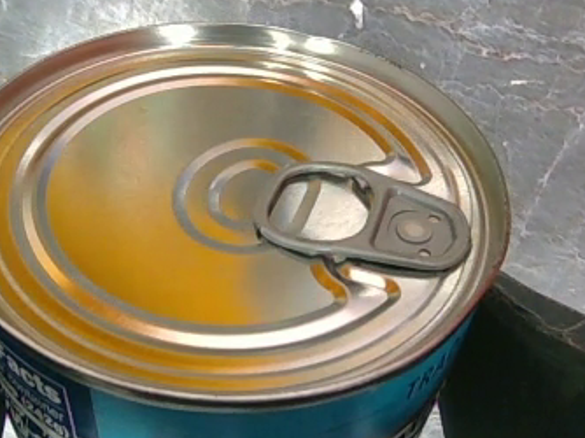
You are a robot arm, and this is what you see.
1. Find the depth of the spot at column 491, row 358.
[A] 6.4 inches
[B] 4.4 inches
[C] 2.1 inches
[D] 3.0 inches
B
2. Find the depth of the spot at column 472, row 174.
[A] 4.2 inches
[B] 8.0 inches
A
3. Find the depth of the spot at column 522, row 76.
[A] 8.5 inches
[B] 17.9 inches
A
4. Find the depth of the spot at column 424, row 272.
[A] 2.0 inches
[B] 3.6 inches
B
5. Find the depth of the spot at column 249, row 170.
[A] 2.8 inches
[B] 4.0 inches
B
